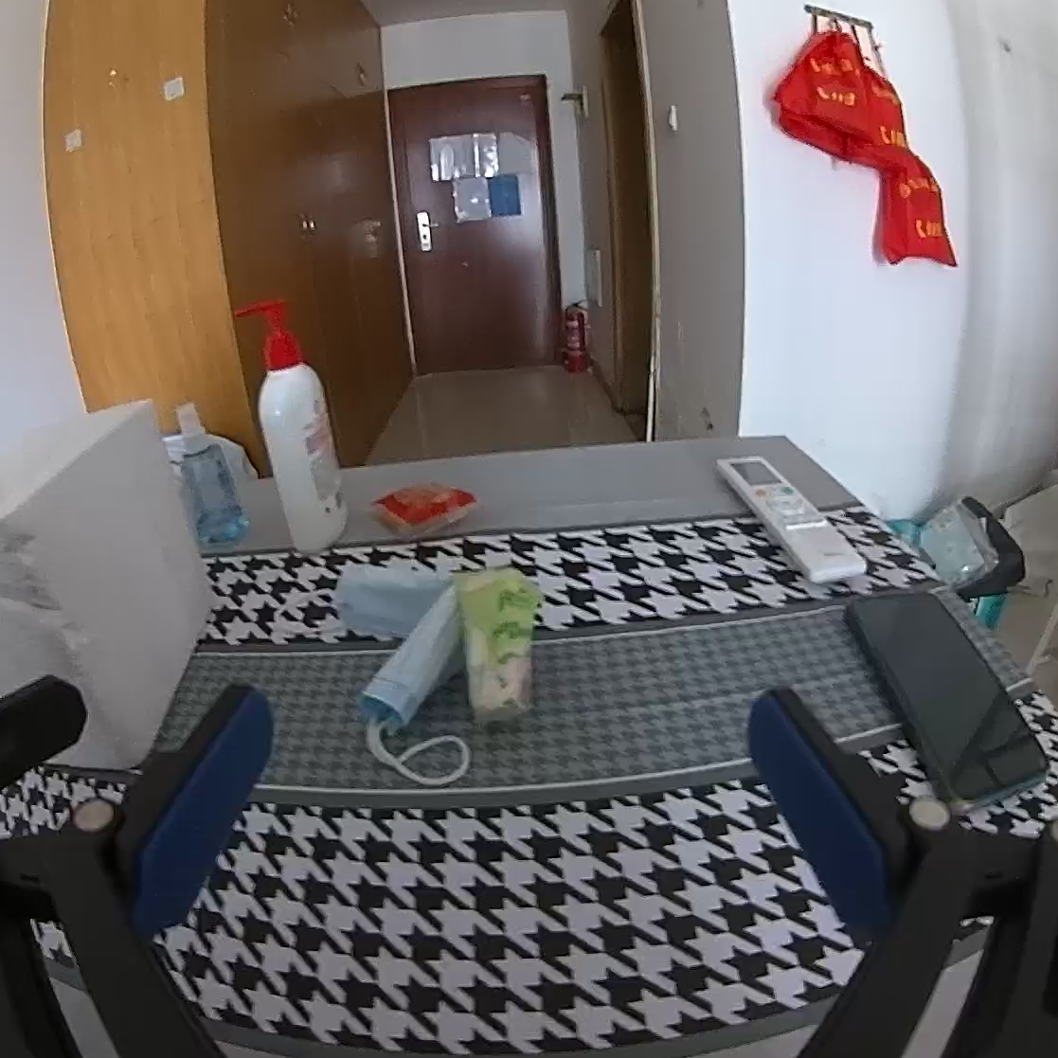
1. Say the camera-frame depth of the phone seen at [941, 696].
It's 239 mm away.
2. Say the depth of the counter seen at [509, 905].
It's 195 mm away.
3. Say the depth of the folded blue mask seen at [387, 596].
It's 339 mm away.
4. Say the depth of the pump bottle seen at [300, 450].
It's 409 mm away.
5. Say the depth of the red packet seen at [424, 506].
It's 451 mm away.
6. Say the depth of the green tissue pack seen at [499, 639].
It's 279 mm away.
